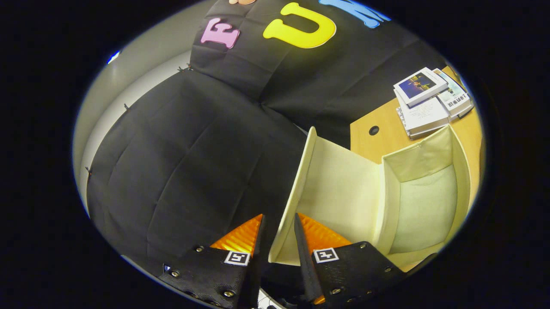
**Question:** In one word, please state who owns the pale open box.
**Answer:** Unknown

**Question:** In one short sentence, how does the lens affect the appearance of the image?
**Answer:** The wide-angle lens curves the scene and leaves black areas around its rounded edge.

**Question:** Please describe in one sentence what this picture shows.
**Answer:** A fisheye view shows a gripper with orange fingers in front of an open pale fabric box on a wooden surface, with several white boxes nearby and dark material bearing colourful letters in the background.

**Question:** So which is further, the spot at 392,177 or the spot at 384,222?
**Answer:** the spot at 392,177

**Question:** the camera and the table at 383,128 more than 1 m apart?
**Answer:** nope

